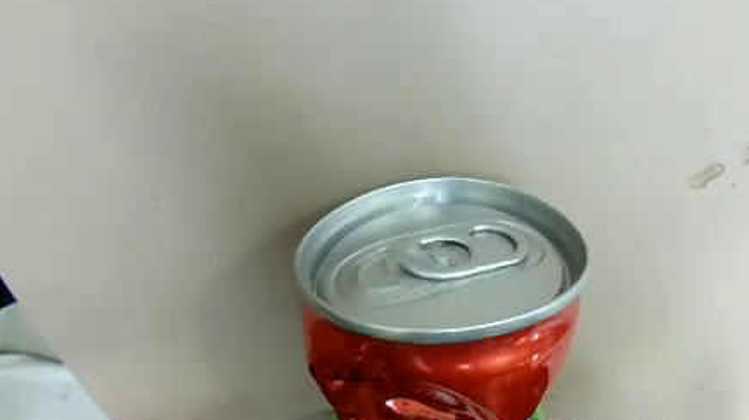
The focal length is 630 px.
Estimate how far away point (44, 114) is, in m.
0.13
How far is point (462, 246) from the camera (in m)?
0.12
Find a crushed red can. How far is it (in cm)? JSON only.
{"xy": [447, 379], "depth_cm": 10.6}
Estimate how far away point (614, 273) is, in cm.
14.6
